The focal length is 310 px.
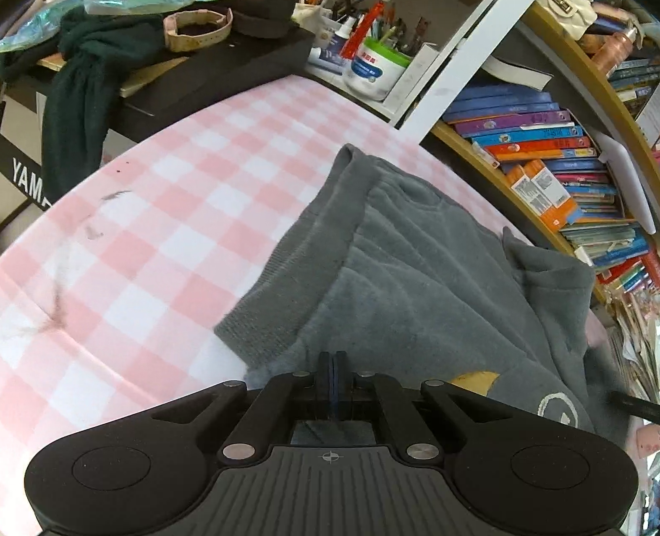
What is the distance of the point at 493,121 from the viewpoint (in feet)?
1.532

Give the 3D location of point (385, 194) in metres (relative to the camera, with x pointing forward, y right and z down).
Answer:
(0.257, 0.046, -0.062)

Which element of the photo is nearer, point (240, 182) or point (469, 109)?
point (240, 182)

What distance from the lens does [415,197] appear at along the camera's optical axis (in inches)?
11.42

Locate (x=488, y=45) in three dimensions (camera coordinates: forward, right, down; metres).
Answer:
(0.321, 0.224, -0.321)

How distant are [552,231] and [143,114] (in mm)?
670

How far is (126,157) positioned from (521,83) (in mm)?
539

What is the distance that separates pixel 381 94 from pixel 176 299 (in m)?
0.496

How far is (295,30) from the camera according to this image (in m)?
0.383

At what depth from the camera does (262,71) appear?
1.068 feet

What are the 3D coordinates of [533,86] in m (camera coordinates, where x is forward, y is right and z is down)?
(0.367, 0.328, -0.302)

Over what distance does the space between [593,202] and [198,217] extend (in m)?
0.705

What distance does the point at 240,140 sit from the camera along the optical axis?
9.98 inches

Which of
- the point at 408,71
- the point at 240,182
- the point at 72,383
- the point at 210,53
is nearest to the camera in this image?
the point at 72,383

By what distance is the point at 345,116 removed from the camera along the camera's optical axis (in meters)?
0.394

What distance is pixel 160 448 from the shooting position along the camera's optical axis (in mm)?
53

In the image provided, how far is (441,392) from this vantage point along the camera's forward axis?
0.085 m

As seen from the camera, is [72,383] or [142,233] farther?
[142,233]

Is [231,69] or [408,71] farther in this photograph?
[408,71]

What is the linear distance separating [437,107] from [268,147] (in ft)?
0.978

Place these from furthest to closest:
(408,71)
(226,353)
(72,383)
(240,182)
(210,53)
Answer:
(408,71) → (210,53) → (240,182) → (226,353) → (72,383)

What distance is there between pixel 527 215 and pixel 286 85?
0.468 m

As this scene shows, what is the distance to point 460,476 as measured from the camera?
47 mm
